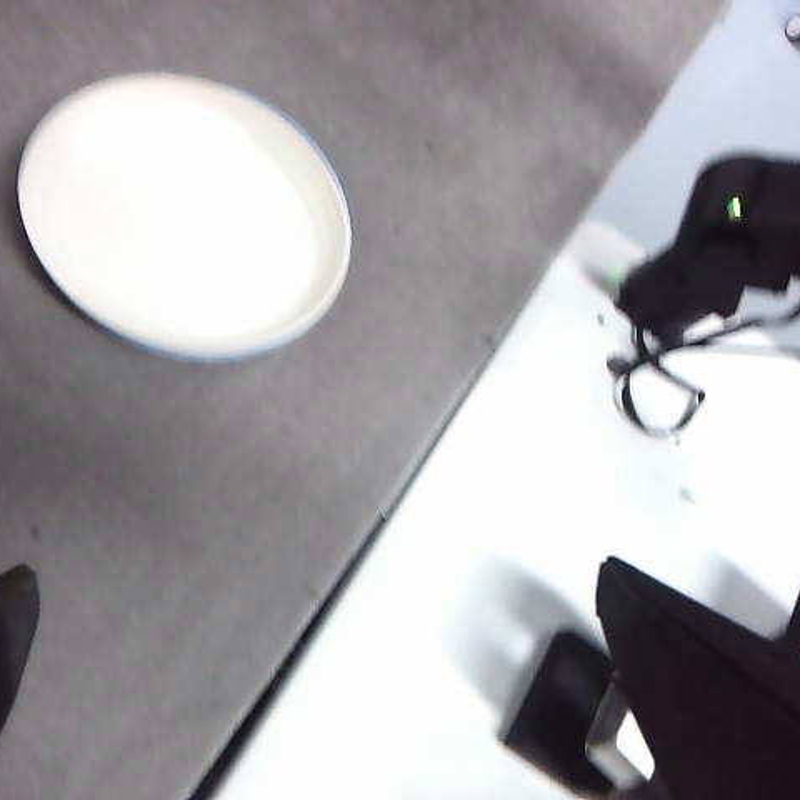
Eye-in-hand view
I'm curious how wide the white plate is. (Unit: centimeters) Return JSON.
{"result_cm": 20.6}

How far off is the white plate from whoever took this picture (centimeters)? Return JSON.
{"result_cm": 49.8}

